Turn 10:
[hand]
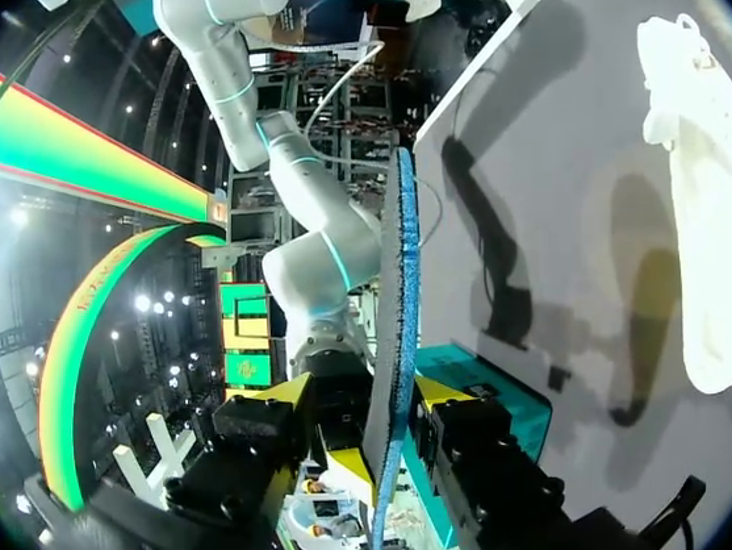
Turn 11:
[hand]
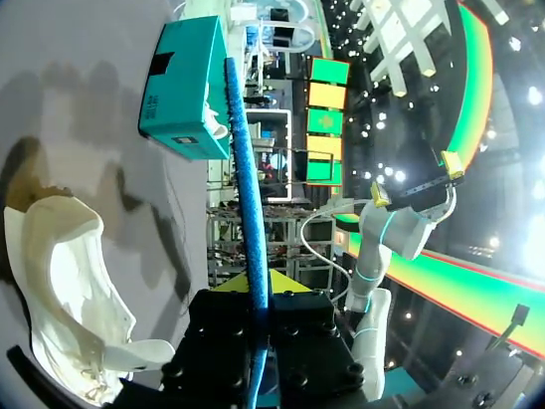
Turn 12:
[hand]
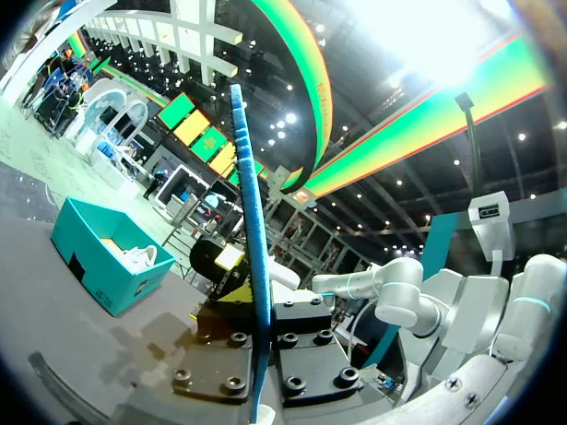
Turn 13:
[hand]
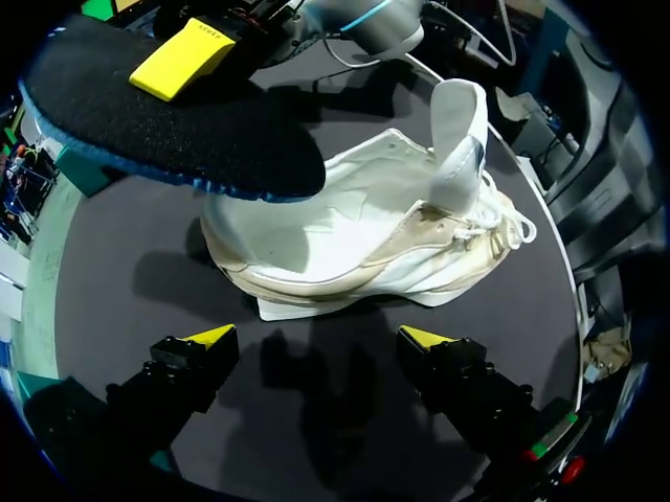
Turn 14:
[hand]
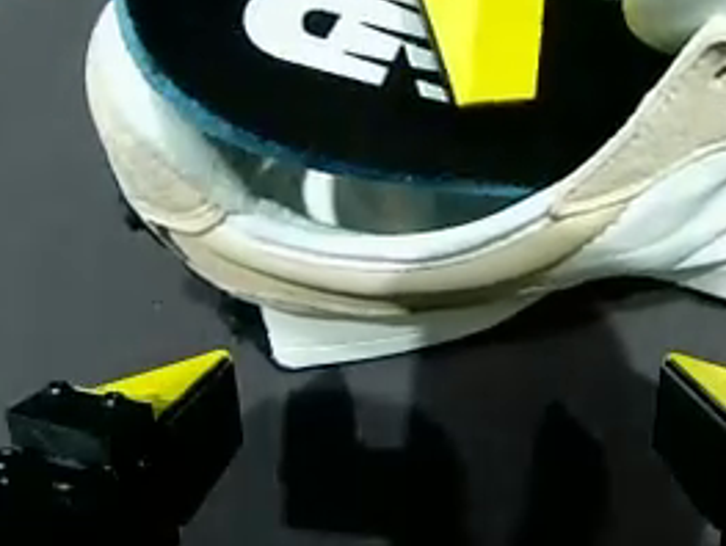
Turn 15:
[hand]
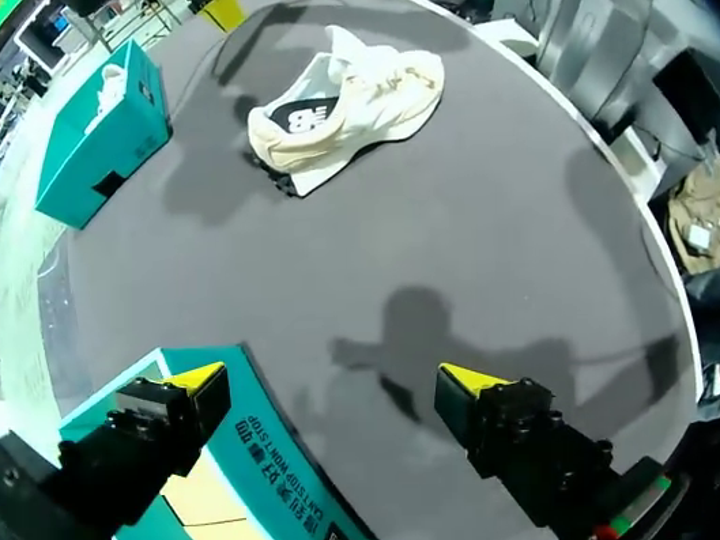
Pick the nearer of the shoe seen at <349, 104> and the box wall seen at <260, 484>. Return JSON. {"answer": "box wall"}
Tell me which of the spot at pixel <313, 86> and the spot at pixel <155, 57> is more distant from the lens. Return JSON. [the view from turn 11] {"answer": "spot at pixel <313, 86>"}
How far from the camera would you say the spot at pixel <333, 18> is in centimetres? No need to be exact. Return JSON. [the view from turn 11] {"answer_cm": 497}
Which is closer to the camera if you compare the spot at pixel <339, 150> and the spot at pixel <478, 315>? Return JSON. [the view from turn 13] {"answer": "spot at pixel <478, 315>"}
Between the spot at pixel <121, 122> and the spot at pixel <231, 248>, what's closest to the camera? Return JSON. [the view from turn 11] {"answer": "spot at pixel <121, 122>"}
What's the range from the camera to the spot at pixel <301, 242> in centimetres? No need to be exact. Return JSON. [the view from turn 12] {"answer_cm": 262}
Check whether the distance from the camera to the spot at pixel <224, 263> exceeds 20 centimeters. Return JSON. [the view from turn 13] {"answer": false}
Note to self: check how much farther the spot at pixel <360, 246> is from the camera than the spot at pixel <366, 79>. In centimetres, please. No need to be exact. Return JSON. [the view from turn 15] {"answer_cm": 7}
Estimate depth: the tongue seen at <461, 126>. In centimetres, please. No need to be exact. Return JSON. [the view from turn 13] {"answer_cm": 8}
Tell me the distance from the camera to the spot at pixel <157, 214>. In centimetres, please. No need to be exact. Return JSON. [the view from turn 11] {"answer_cm": 45}
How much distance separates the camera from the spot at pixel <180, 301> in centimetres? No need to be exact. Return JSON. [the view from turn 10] {"answer_cm": 486}
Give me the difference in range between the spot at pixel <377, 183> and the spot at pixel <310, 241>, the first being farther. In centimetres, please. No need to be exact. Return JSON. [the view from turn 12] {"answer_cm": 251}
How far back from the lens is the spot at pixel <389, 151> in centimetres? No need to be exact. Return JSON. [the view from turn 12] {"answer_cm": 327}
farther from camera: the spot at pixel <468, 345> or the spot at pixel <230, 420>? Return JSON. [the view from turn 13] {"answer": "spot at pixel <230, 420>"}
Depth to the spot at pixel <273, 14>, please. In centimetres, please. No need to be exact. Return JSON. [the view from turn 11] {"answer_cm": 388}
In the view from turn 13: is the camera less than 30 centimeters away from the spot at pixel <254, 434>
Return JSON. {"answer": true}
